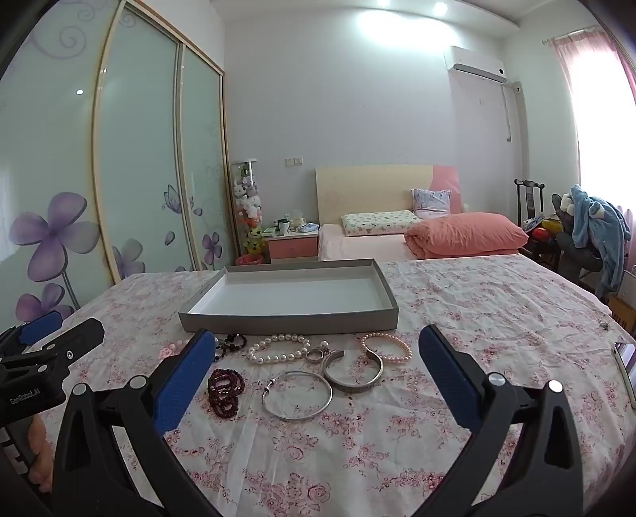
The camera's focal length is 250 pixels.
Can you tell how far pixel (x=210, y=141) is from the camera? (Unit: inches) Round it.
74 inches

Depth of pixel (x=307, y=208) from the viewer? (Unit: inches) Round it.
94 inches

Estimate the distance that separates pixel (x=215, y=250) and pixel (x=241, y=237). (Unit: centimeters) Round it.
42 centimeters

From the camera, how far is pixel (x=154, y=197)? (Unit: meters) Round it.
1.22 meters

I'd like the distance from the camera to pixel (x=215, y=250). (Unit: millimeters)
2002 millimeters

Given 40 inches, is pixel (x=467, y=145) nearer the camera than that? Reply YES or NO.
NO

